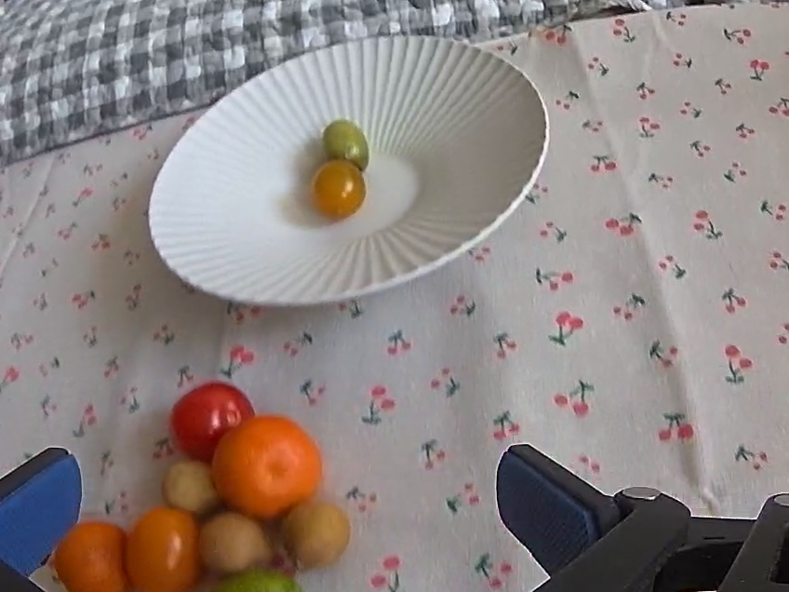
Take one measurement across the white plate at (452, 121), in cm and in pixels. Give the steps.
True size ~ 21.2 cm
Opposite edges: (151, 232), (544, 110)
Apparent size = sqrt((544 - 151)**2 + (232 - 110)**2) = 412 px
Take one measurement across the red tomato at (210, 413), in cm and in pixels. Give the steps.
True size ~ 3.6 cm
Opposite edges: (178, 448), (234, 387)
Apparent size = sqrt((234 - 178)**2 + (448 - 387)**2) = 83 px
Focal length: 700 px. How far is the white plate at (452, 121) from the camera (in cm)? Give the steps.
Distance from the camera = focal length * true size / apparent size = 700 * 21.2 / 412 = 36.0 cm
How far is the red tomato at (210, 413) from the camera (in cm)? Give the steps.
Distance from the camera = focal length * true size / apparent size = 700 * 3.6 / 83 = 30.4 cm
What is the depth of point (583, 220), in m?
0.320
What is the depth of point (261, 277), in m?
0.323
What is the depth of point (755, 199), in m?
0.284
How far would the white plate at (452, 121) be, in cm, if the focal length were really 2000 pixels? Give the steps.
Distance from the camera = focal length * true size / apparent size = 2000 * 21.2 / 412 = 102.9 cm
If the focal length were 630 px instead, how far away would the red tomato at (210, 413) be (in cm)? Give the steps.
Distance from the camera = focal length * true size / apparent size = 630 * 3.6 / 83 = 27.3 cm
